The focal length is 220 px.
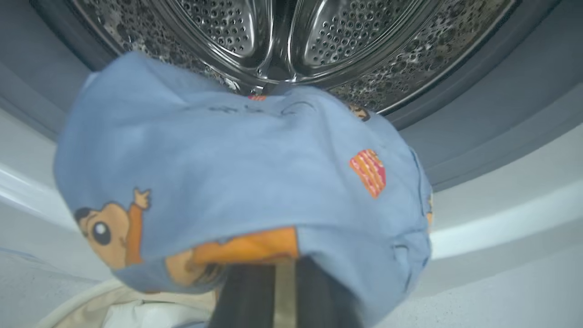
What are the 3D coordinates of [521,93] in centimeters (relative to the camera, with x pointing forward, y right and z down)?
(9.9, 11.0, -3.1)

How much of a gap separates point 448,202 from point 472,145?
2.89 inches

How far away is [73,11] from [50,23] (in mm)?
24

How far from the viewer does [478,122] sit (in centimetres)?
11.8

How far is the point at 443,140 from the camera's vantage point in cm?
13.2

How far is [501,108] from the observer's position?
0.107 m

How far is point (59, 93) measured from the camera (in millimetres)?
139

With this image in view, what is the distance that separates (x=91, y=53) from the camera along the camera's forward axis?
17.4 cm

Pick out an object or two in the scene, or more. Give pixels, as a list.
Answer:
- blue bear-print garment (255, 168)

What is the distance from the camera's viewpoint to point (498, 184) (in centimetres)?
15.1

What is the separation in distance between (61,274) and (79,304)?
0.054m

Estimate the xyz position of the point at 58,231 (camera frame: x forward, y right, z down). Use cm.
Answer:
(19.3, -20.8, 6.6)

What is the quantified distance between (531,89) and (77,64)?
281 millimetres

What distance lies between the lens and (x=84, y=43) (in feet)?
0.551

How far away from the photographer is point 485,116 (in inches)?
4.50
